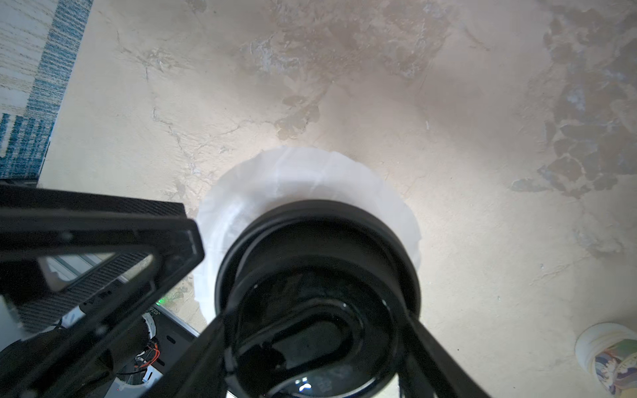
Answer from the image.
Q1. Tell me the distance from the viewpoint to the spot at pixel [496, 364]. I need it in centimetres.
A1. 25.9 centimeters.

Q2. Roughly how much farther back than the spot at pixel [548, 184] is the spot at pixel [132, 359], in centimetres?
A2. 7.3 centimeters.

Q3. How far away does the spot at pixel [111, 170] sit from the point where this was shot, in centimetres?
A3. 32.3 centimeters.

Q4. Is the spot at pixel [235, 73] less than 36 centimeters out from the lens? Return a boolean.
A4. True

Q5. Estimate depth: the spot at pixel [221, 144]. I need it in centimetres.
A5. 29.2 centimeters.

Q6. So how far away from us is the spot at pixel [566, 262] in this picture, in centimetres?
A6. 23.8 centimeters.

